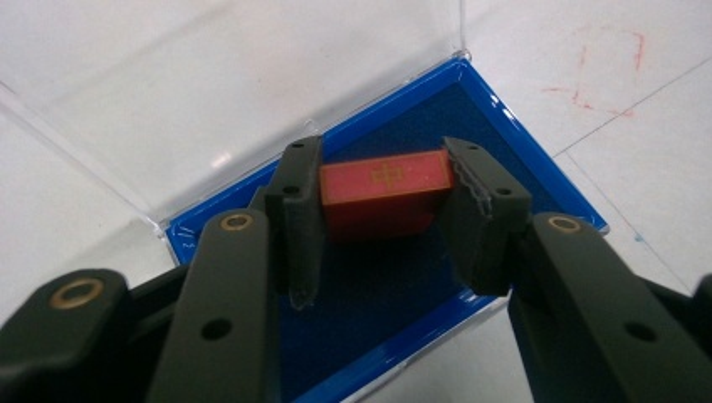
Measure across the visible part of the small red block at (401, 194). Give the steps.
Actual size ~ 3.3 cm
Opposite edges: (323, 205), (450, 188)
Size in pixels = sqrt((450 - 323)**2 + (205 - 188)**2) = 128 px
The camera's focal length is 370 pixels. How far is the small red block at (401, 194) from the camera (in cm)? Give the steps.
Distance from the camera = focal length * actual size / size in pixels = 370 * 3.3 / 128 = 9.5 cm
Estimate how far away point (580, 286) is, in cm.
6.1
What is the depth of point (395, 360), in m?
0.12
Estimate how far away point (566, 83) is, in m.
0.16
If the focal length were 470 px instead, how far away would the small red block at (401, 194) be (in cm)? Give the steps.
Distance from the camera = focal length * actual size / size in pixels = 470 * 3.3 / 128 = 12.1 cm
